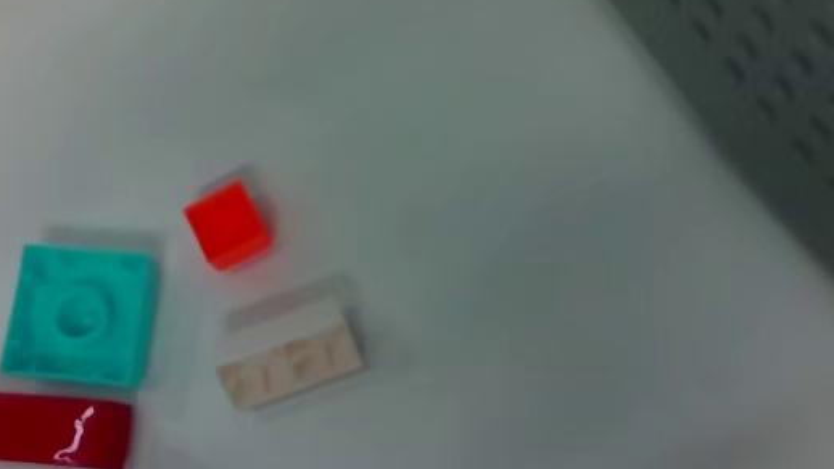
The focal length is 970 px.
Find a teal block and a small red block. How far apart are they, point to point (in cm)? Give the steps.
Teal block: at (81, 315), depth ~ 22.9 cm
Small red block: at (231, 221), depth ~ 22.9 cm
Difference in the image plane ~ 4.1 cm
Depth difference = 22.9 - 22.9 = 0.0 cm
Distance = sqrt(difference in the image plane**2 + depth difference**2) = sqrt(4.1**2 + 0.0**2) = 4.1 cm
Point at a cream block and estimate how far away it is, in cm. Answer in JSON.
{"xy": [290, 355], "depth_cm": 22.7}
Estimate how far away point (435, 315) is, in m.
0.227
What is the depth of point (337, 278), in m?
0.232
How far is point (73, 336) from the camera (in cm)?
22.8
